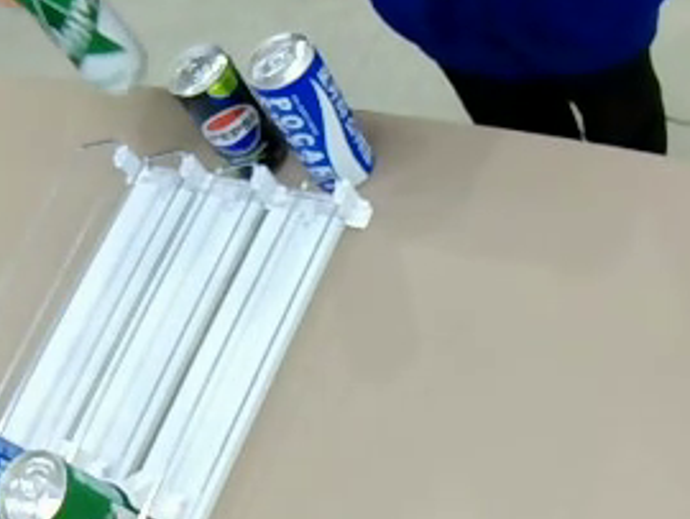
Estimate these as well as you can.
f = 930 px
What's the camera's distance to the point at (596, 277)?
Somewhere near 0.614 m.
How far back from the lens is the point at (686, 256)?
The camera is 0.598 m from the point at (686, 256).
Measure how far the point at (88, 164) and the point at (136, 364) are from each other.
Somewhere around 0.240 m.
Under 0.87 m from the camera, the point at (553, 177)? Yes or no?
Yes
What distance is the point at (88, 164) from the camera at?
Estimated at 0.855 m.
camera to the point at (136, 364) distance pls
Its depth is about 0.706 m.
